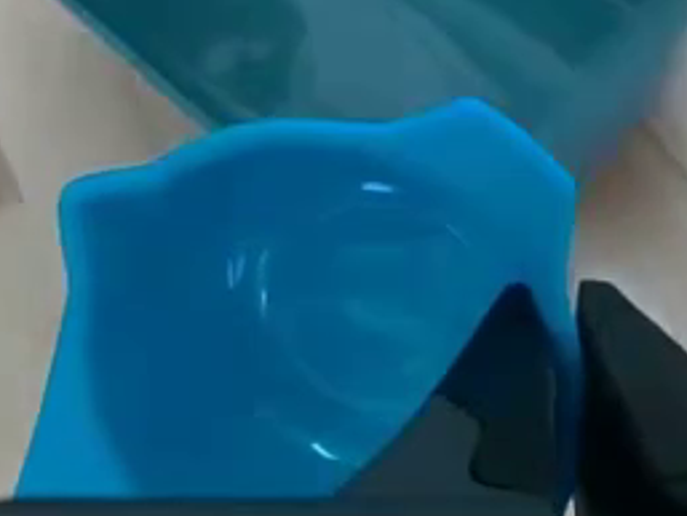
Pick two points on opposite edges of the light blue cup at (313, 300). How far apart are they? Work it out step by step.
True span ≈ 6.1 cm
Opposite edges: (67, 309), (564, 292)
Span in the image = sqrt((564 - 67)^2 + (309 - 292)^2) = 497 px
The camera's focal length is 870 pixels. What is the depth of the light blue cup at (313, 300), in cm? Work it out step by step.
Depth = focal length * true span / span in the image = 870 * 6.1 / 497 = 10.7 cm
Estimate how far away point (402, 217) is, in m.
0.11
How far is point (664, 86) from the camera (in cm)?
25.2
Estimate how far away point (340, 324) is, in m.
0.11
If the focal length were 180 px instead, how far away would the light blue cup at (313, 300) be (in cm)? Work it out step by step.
Depth = focal length * true span / span in the image = 180 * 6.1 / 497 = 2.2 cm
